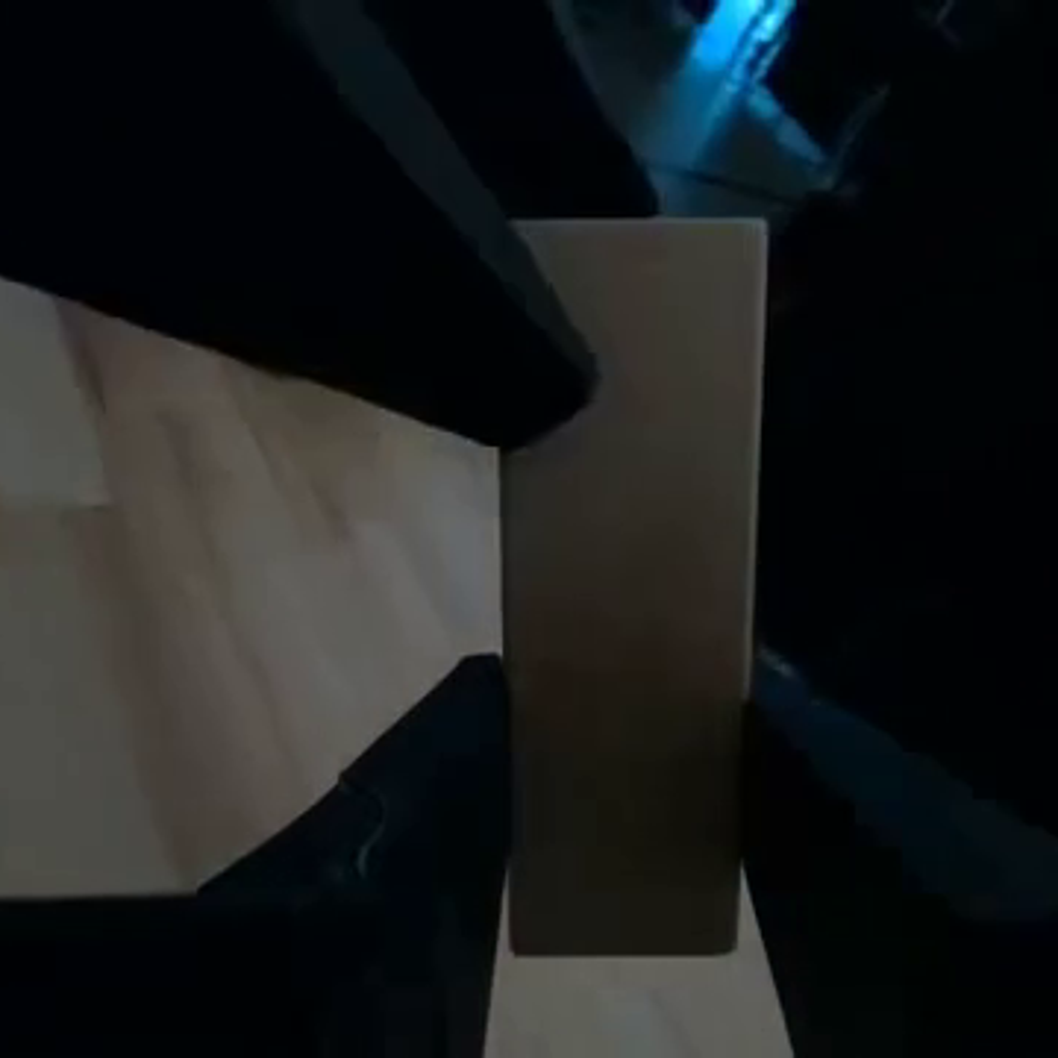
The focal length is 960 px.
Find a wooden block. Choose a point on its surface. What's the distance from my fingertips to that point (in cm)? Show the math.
Where the fingertips would meet: at (626, 695), depth ≈ 10.9 cm
Wooden block: at (627, 495), depth ≈ 9.1 cm
Ahead = object depth - fingertip depth = 9.1 - 10.9 = -1.8 cm
Right of the fingertips ≈ -0.2 cm
Down from the fingertips ≈ -2.2 cm
Distance = √(ahead² + right² + down²) = √((-1.8)² + (-0.2)² + (-2.2)²) = 2.8 cm
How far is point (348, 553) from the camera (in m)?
0.416
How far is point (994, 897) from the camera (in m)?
0.058
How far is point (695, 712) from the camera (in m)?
0.094
